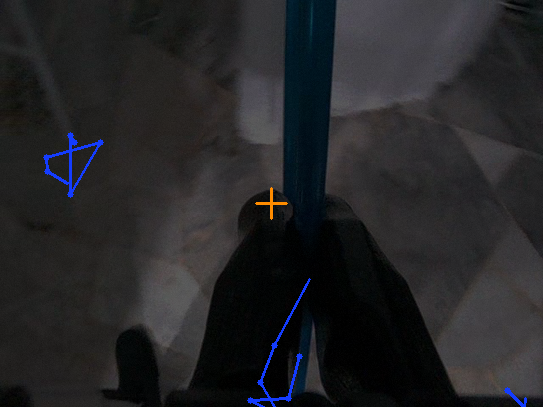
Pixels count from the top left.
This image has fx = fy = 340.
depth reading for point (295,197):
3.1 inches
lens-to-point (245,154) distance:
29.7 inches
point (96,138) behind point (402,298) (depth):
30.0 inches
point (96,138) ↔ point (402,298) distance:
35.3 inches
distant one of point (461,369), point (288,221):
Point (461,369)
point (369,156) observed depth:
28.7 inches
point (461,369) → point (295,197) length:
27.9 inches
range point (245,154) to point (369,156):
10.4 inches
